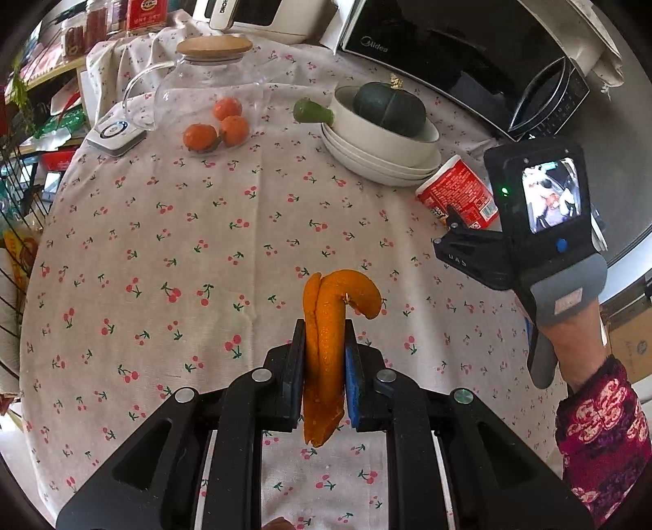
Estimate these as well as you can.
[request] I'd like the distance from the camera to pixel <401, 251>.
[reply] 267mm
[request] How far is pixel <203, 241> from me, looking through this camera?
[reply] 200mm
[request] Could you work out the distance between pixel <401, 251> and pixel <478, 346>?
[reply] 143mm
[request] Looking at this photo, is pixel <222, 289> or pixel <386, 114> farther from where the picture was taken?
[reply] pixel <386, 114>
